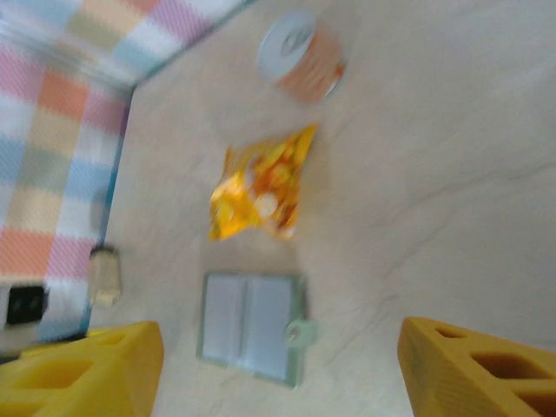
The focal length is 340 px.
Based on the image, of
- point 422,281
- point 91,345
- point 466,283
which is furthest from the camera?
point 422,281

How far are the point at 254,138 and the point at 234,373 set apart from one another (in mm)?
279

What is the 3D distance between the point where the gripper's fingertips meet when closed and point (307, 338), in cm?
22.7

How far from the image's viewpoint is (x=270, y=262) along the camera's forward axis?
37.1cm

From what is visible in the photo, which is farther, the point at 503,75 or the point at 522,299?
the point at 503,75

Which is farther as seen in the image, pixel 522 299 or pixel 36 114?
pixel 36 114

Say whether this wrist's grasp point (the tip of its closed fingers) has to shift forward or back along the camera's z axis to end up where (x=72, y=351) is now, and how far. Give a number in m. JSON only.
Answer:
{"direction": "back", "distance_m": 0.019}

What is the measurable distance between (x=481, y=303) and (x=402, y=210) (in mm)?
89

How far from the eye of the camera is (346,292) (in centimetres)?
30.1

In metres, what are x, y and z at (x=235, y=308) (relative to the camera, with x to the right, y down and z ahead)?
(-0.042, 0.110, 0.377)

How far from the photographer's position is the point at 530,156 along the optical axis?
9.06 inches

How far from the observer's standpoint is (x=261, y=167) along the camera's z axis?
0.329 m

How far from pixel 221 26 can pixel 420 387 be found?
619 mm

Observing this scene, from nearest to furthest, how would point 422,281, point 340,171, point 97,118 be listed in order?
point 422,281 → point 340,171 → point 97,118

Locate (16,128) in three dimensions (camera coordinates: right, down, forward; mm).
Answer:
(-525, -166, 687)

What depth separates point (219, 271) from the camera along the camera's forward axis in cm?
42.6

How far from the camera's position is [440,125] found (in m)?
0.277

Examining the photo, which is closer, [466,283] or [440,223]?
[466,283]

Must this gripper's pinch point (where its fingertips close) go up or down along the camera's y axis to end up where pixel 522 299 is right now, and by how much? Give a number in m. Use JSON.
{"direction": "down", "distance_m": 0.022}

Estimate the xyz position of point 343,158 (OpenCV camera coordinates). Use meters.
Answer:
(0.068, -0.050, 0.336)

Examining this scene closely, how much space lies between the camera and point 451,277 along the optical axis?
24.7 centimetres

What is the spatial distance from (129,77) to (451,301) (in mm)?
845

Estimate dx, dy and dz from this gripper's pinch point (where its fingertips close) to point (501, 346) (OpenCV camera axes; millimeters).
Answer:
(47, -6, -21)

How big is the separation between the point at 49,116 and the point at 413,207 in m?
0.780

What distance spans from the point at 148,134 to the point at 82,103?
249 millimetres

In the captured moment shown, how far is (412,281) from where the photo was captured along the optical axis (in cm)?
26.5

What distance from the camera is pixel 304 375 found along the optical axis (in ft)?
1.018
